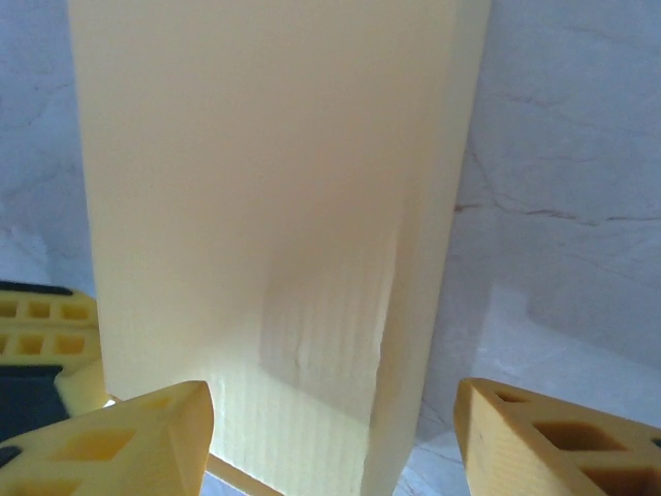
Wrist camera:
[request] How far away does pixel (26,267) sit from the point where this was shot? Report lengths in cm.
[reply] ~23.1 cm.
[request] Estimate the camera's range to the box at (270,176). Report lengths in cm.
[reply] ~8.8 cm.
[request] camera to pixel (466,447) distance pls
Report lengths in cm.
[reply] ~8.7 cm.
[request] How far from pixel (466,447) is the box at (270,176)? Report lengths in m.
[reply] ~0.072 m.
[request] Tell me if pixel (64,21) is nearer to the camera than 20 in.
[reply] Yep.
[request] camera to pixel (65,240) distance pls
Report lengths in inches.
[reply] ~8.1 in.
